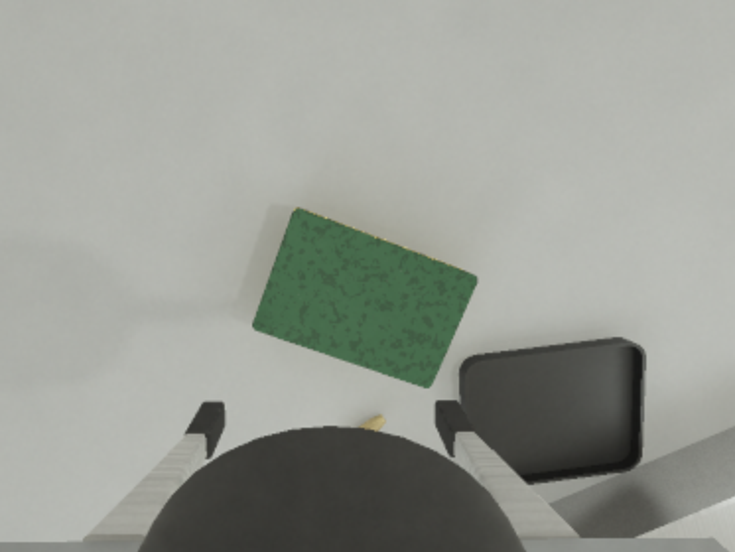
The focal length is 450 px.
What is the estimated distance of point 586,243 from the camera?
269 mm

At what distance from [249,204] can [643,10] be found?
0.226 m

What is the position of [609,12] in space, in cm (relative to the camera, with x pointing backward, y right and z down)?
(-24.8, 12.3, -13.4)

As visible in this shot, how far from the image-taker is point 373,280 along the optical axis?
9.04 inches

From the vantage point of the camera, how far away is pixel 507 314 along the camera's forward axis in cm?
27.0

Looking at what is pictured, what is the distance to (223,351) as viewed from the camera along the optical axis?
0.816 feet

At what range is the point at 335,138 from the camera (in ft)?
0.782

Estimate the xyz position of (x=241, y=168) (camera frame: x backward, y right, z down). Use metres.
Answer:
(-0.234, -0.066, -0.056)

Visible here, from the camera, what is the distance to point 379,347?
236mm

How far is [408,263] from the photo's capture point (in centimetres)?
23.1

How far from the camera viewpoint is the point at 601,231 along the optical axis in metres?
0.269

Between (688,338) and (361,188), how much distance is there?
0.710 feet
